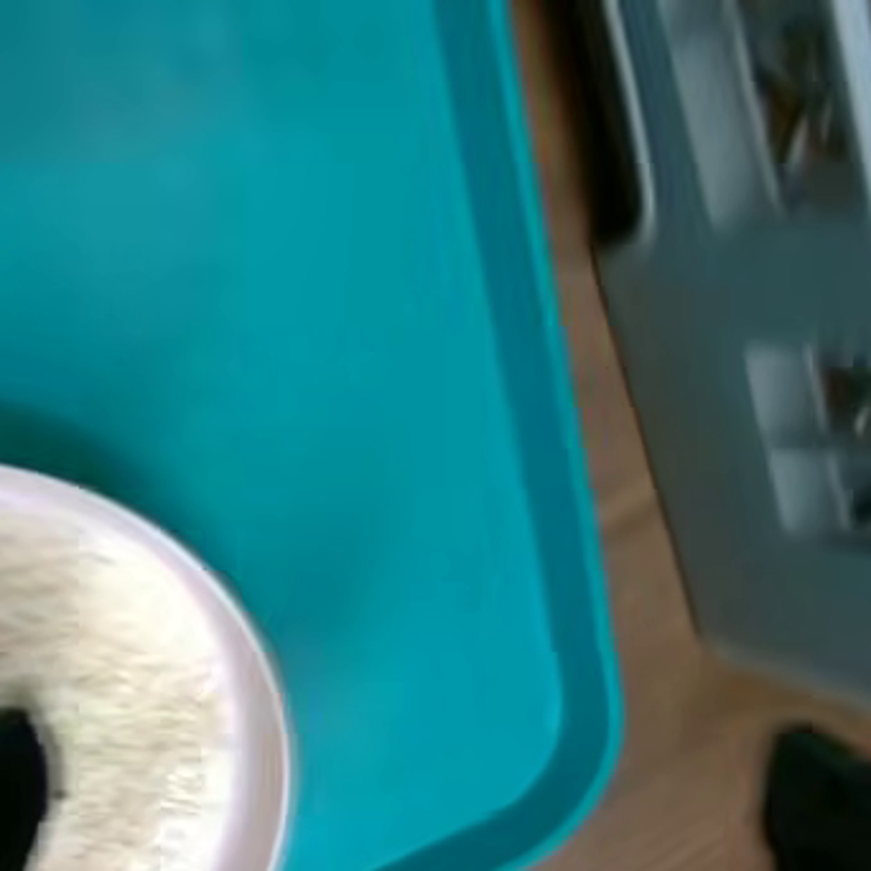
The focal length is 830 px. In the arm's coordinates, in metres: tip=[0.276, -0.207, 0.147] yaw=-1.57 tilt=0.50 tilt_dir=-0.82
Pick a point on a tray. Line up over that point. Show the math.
Tray: pixel (108, 243)
Going straight down, the gripper lands at: (205, 517)
Offset right in the picture ~ -0.024 m
Offset up in the picture ~ 0.074 m
Picture right, in the arm's axes = (cos(yaw), sin(yaw)) = (cos(-1.57), sin(-1.57)) = (0.001, -1.000)
Picture up, in the arm's axes = (-sin(yaw), cos(yaw)) = (1.000, 0.001)
Move = offset right * picture right + offset up * picture up = -0.024 * (0.001, -1.000) + 0.074 * (1.000, 0.001) = (0.074, 0.024) m
New position = tip + move = (0.276, -0.207) + (0.074, 0.024) = (0.350, -0.183) m
Distance to move = sqrt(0.074**2 + 0.024**2) = 0.078 m
Lined up to begin with (within 0.02 m)? 0.078 >= 0.02, so no
